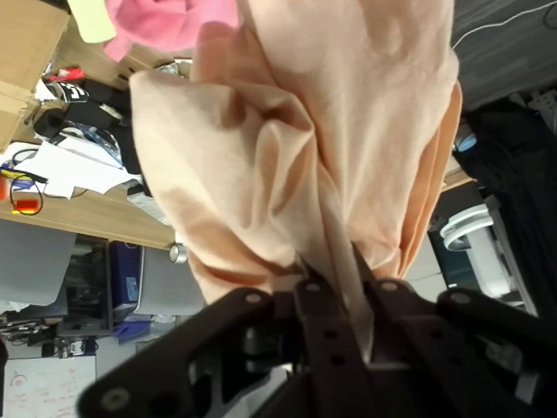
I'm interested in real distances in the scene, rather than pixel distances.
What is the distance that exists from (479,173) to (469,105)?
1.311 ft

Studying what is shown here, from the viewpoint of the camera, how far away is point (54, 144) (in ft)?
3.528

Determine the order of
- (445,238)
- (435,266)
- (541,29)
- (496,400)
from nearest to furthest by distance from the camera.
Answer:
(496,400) → (541,29) → (445,238) → (435,266)

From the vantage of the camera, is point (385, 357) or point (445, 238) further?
point (445, 238)

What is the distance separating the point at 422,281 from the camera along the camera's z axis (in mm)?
3793

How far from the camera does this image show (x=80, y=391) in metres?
3.439

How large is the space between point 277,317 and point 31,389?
383.7 centimetres

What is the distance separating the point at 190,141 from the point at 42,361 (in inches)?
151.94

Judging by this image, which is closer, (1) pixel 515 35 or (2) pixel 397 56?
(2) pixel 397 56

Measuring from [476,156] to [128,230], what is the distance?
2.028m

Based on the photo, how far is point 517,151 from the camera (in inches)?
99.66

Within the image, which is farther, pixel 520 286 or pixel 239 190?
pixel 520 286

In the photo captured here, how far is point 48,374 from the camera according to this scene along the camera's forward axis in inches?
129.15

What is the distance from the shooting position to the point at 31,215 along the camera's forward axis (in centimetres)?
146.7

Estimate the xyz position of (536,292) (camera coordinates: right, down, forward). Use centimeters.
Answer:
(142.5, 46.3, 246.4)

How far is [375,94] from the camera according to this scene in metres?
0.145

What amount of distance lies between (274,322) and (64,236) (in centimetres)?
190.8

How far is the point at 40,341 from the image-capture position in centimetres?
308.8

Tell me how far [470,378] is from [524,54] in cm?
259.5

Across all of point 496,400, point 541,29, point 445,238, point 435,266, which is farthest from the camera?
point 435,266

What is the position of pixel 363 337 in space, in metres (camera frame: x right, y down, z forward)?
(0.026, 0.039, 0.132)

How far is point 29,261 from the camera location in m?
1.611

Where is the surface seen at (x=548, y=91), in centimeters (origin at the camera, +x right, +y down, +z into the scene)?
(154.0, -67.4, 255.5)
